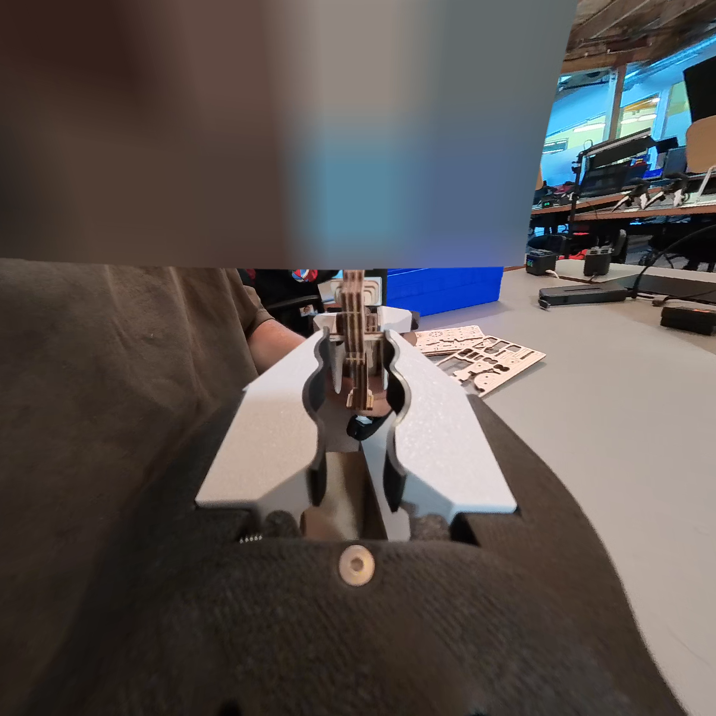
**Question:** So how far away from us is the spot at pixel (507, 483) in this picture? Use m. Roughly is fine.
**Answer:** Around 0.07 m.

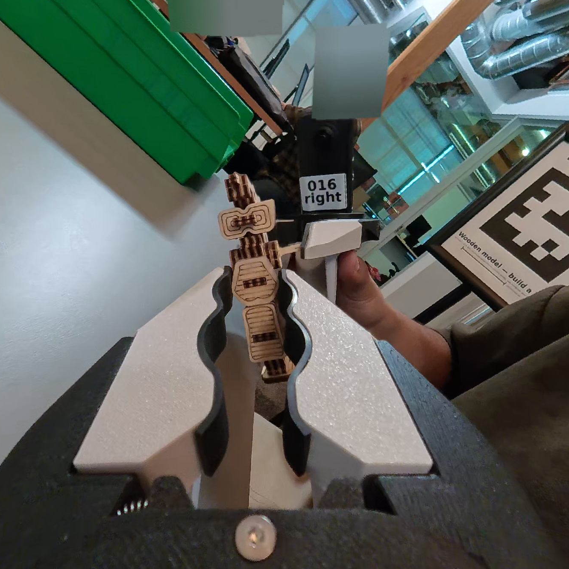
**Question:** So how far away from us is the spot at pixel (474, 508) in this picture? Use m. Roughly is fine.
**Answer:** Around 0.06 m.

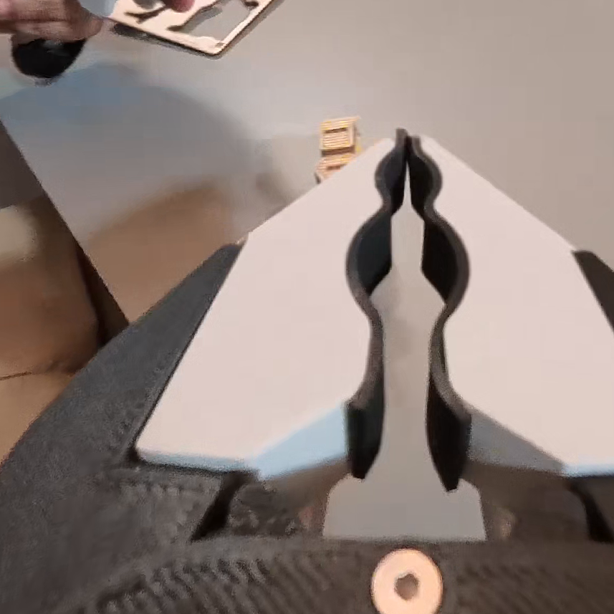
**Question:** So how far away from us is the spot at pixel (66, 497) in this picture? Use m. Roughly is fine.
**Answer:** Around 0.07 m.

